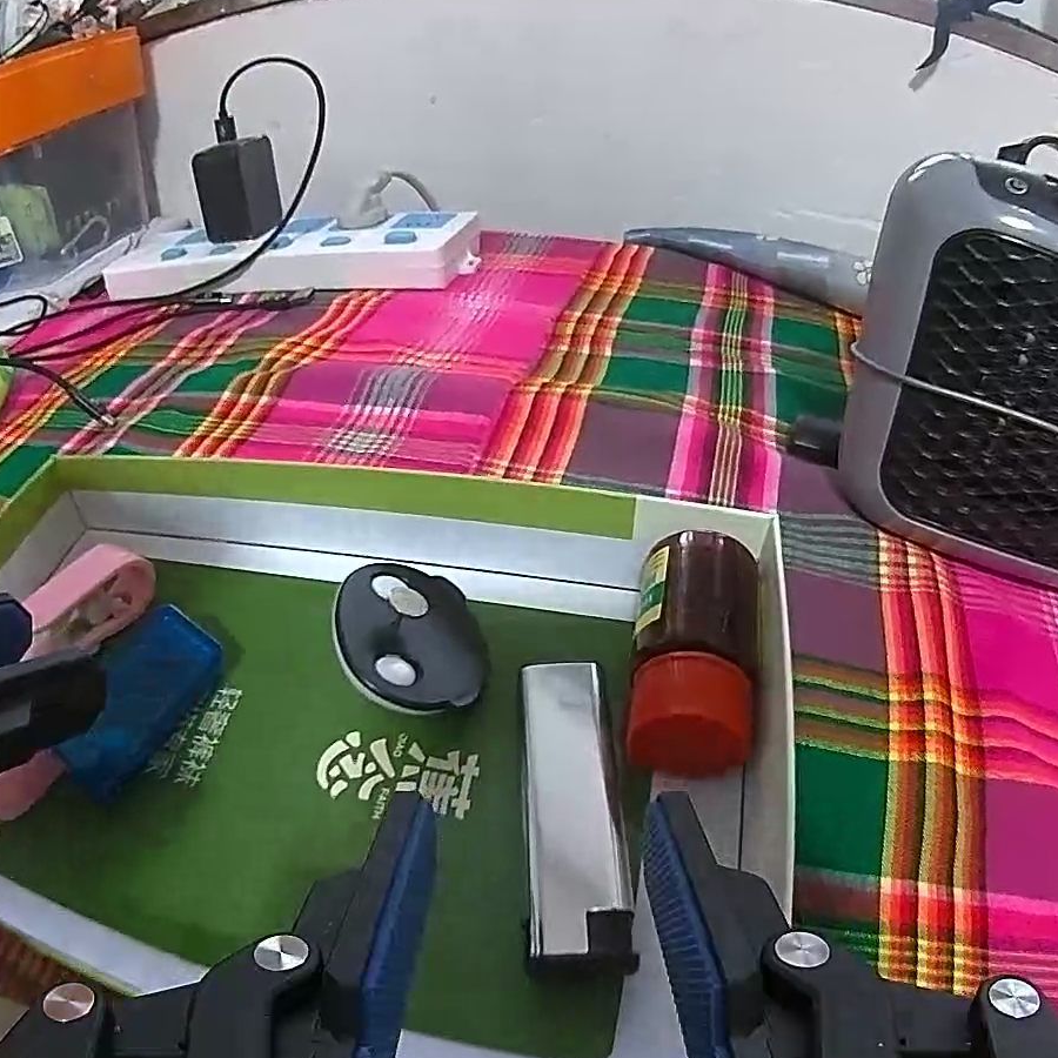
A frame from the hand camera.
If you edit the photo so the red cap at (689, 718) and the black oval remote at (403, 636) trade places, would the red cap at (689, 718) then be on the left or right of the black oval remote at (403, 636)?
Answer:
left
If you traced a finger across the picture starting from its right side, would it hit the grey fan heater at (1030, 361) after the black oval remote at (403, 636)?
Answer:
no
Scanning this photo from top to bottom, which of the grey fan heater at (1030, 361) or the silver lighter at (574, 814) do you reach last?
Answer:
the silver lighter
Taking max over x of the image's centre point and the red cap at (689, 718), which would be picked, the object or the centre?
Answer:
the object
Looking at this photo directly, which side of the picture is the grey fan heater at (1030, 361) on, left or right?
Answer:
right
